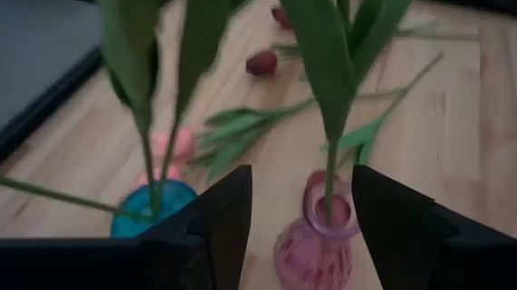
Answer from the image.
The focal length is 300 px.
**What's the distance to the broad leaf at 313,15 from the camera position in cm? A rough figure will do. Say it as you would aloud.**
Nine centimetres

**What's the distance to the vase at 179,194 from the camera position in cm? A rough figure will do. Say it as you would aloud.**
Twenty-three centimetres

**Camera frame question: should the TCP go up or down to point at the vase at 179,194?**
Down

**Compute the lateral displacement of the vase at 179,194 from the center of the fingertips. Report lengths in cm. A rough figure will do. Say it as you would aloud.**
Left nine centimetres

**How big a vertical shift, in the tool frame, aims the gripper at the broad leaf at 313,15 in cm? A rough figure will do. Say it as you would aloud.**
Up six centimetres

